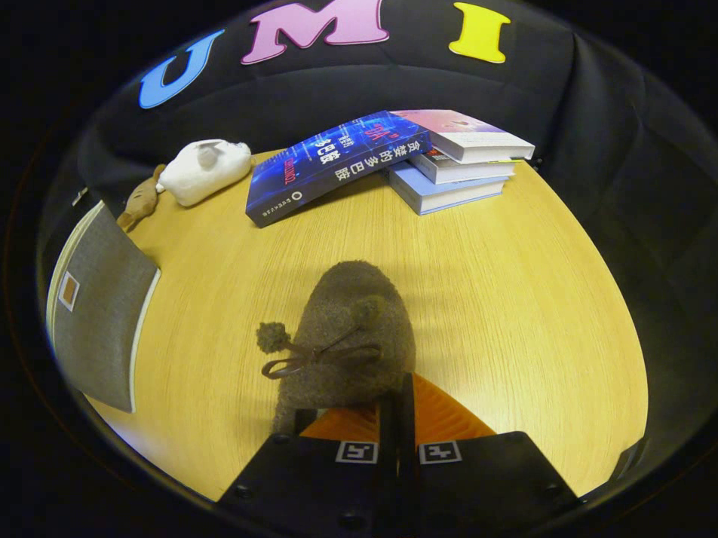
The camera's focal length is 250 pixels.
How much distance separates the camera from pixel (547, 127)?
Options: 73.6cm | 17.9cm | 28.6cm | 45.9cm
45.9cm

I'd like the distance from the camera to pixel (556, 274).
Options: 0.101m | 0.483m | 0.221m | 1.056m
0.221m

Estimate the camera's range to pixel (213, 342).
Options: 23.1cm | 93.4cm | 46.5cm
23.1cm

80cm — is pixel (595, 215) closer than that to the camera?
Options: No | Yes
Yes

